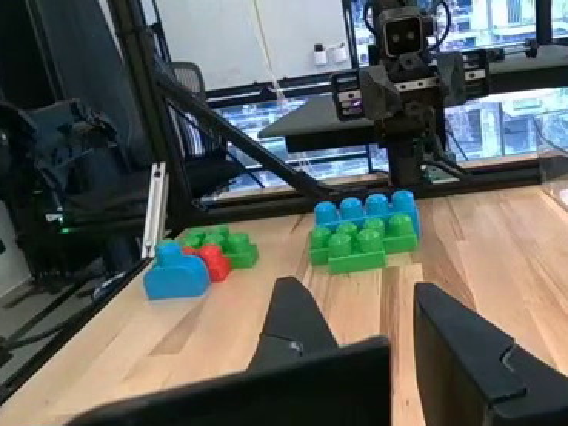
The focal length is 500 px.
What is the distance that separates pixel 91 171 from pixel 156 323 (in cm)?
201.3

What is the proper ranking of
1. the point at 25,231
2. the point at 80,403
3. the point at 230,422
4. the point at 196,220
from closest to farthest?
the point at 230,422 < the point at 80,403 < the point at 196,220 < the point at 25,231

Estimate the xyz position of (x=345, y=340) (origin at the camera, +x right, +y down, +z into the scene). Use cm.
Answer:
(5.4, 11.0, 42.9)

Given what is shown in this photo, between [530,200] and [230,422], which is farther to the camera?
[530,200]

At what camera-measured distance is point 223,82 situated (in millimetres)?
3436

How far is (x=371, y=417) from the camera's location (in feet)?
0.198

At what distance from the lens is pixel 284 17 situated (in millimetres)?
3197

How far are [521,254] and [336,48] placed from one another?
291.5 cm

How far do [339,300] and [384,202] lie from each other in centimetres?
15.7

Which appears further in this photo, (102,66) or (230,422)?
(102,66)

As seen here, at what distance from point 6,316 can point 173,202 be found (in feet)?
7.690

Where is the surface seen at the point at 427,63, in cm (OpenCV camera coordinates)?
(16.4, -17.2, 55.5)

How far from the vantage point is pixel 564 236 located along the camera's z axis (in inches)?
20.39

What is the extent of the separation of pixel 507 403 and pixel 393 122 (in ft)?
2.151

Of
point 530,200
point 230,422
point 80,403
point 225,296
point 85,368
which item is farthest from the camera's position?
point 530,200

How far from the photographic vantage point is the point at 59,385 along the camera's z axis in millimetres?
468

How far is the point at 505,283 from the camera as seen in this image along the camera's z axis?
455mm

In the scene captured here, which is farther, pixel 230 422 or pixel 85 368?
pixel 85 368

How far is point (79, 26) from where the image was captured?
275.0cm

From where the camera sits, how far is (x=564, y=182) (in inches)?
22.54

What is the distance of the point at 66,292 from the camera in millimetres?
2873

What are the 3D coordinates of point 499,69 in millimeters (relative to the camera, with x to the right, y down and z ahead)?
(456, -305, 1001)

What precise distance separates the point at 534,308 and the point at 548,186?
1.000ft
